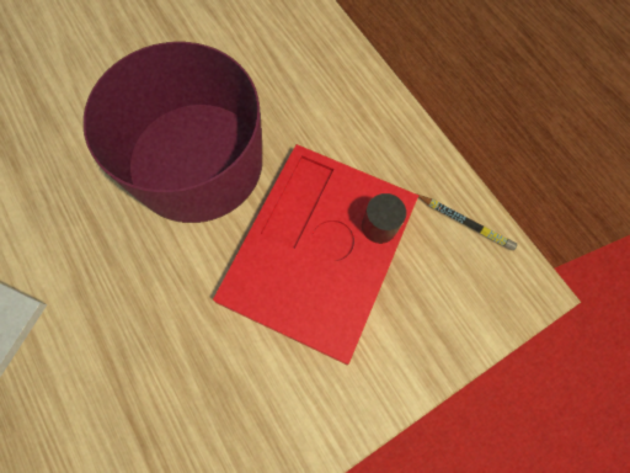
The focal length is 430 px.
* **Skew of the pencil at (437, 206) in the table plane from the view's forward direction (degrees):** 63
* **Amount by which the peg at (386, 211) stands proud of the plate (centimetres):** 4.1
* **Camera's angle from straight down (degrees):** 18
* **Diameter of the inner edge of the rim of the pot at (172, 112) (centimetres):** 15.5
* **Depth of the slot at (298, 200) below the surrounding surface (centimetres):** 0.6
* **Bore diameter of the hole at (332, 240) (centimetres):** 4.3
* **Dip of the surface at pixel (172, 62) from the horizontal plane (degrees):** 87
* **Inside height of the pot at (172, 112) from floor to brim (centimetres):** 9.1
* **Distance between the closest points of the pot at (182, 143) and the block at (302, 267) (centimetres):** 2.1
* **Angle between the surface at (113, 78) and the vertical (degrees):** 3
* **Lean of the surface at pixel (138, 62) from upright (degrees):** 2
